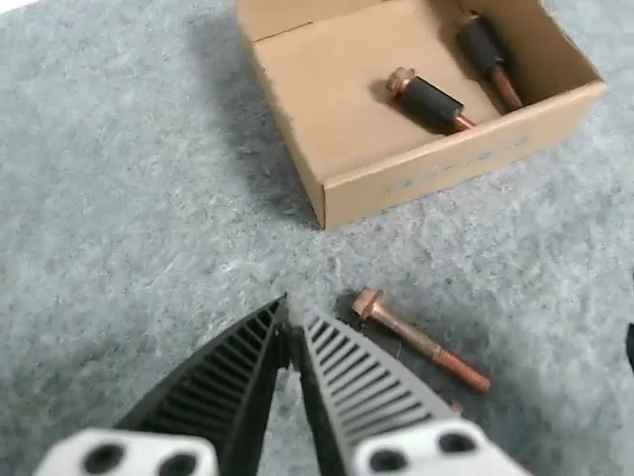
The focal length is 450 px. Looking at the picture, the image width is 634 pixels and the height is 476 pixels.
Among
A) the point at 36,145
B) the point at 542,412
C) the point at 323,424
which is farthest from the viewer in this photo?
the point at 36,145

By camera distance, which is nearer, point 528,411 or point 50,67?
point 528,411

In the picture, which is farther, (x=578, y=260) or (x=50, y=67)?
(x=50, y=67)

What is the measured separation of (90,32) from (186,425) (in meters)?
0.316

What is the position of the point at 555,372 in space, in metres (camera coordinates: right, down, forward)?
(0.113, 0.064, 0.213)

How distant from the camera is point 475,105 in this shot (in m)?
0.273

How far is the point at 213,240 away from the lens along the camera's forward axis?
24.6cm

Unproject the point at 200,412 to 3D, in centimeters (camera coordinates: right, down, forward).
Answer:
(-2.2, 3.3, 8.6)

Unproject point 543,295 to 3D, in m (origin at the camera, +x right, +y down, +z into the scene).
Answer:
(0.115, 0.029, 0.228)

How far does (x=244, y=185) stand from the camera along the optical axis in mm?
259

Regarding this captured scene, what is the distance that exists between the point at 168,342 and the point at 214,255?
1.97 inches

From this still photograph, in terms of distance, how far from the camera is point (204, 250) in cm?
24.4

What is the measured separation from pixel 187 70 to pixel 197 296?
0.153m

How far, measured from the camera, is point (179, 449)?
71 millimetres

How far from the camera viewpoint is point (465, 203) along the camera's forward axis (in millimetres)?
249

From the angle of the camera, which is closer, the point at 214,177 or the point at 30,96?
the point at 214,177

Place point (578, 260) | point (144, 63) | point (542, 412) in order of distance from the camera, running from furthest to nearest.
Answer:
1. point (144, 63)
2. point (578, 260)
3. point (542, 412)

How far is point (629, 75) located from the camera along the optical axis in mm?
280

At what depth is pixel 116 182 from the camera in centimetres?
26.2

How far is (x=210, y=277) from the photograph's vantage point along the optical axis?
23.8cm

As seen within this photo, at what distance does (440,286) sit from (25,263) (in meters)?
0.224

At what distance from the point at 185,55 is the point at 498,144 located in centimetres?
20.7

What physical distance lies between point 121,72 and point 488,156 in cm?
23.5
